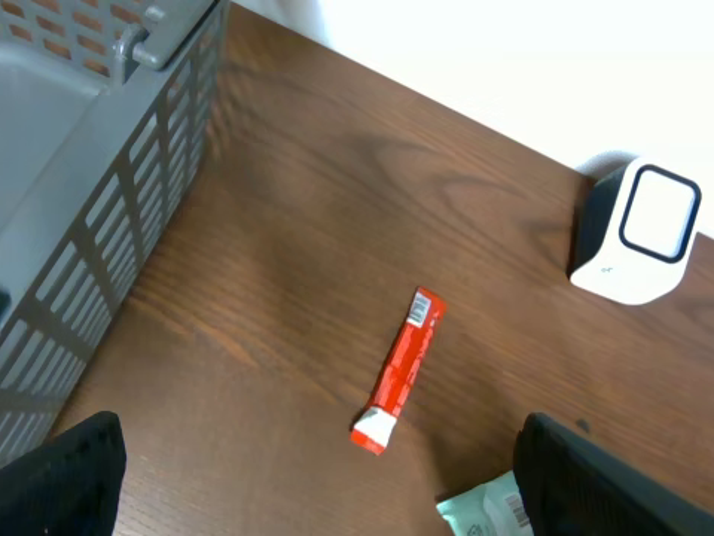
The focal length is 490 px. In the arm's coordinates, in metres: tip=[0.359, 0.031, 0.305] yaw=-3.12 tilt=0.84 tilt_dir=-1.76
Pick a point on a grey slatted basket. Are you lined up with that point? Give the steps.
Grey slatted basket: pixel (49, 261)
Going straight down, the gripper lands at: (222, 448)
Error right in the picture ≈ -0.068 m
Error up in the picture ≈ 0.048 m
Picture right, in the arm's axes = (cos(yaw), sin(yaw)) = (cos(-3.12), sin(-3.12)) = (-1.000, -0.022)
Picture up, in the arm's axes = (-sin(yaw), cos(yaw)) = (0.022, -1.000)
Move = error right × picture right + error up × picture up = -0.068 × (-1.000, -0.022) + 0.048 × (0.022, -1.000) = (0.069, -0.047) m
New position = tip + move = (0.359, 0.031) + (0.069, -0.047) = (0.428, -0.016) m
Length of the move = √(0.069² + (-0.047)²) = 0.083 m
Lined up (within 0.02 m)? 0.083 ≥ 0.02, so no
